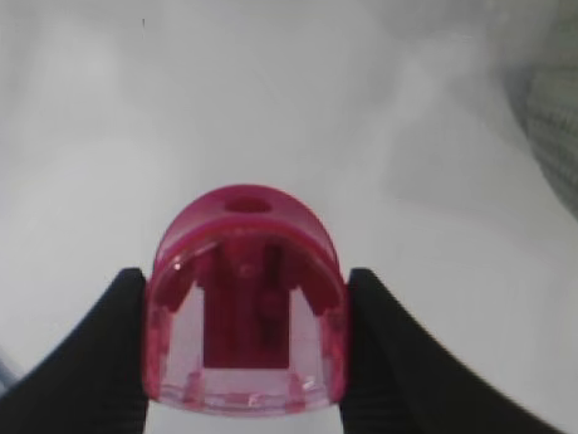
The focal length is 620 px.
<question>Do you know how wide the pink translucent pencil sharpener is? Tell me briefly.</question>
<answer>It's about 3.4 cm across.</answer>
